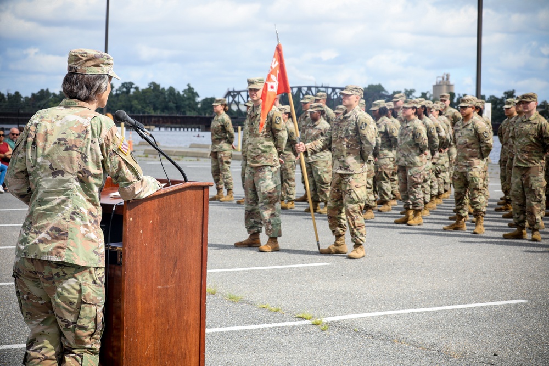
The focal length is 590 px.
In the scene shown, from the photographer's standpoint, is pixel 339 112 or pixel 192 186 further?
pixel 339 112

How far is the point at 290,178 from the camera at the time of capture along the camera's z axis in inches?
496

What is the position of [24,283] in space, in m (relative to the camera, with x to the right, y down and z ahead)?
(-1.12, 0.45, 2.67)

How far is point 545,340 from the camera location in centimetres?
446

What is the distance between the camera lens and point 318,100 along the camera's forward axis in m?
13.6

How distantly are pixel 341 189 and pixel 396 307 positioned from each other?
2.54 m

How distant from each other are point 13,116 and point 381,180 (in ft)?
127

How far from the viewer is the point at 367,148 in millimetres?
7488

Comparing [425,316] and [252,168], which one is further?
[252,168]

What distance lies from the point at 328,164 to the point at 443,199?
410cm

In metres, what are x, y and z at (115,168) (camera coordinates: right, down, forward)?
(-0.71, -0.07, 2.67)

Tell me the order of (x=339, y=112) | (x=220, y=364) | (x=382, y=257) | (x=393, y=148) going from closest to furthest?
(x=220, y=364), (x=382, y=257), (x=393, y=148), (x=339, y=112)

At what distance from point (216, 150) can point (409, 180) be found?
180 inches

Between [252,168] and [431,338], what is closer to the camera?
[431,338]

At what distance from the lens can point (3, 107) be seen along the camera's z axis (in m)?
48.8

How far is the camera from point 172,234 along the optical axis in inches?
118

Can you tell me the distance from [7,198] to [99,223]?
36.7 ft

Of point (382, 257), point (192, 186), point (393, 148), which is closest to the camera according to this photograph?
point (192, 186)

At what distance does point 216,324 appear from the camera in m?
4.71

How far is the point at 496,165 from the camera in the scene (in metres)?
26.4

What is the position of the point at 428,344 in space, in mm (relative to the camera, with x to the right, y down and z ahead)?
(1116, 1170, 4309)

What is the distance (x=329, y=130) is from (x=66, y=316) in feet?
19.2

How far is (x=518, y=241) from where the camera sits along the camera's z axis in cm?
892
